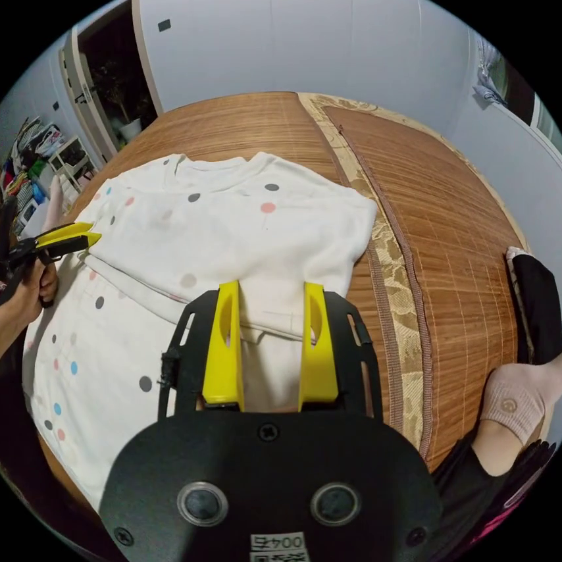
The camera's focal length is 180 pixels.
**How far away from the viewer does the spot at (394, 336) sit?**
It's 168 millimetres away.

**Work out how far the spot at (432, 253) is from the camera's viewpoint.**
Somewhere near 219 millimetres.

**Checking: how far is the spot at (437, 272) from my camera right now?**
That's 205 millimetres.

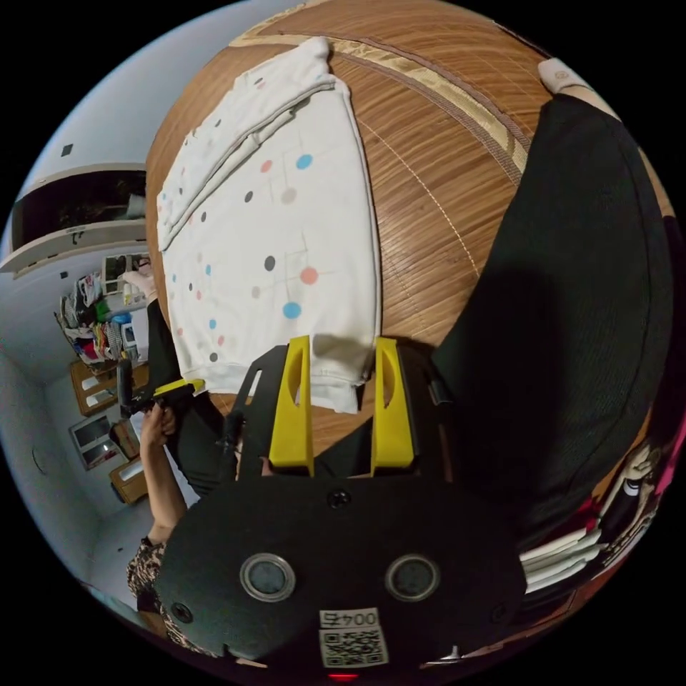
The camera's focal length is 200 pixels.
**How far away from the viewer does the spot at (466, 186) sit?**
It's 120 millimetres away.

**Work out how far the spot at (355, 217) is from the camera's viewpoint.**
Somewhere near 164 millimetres.

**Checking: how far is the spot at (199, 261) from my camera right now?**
That's 301 millimetres.

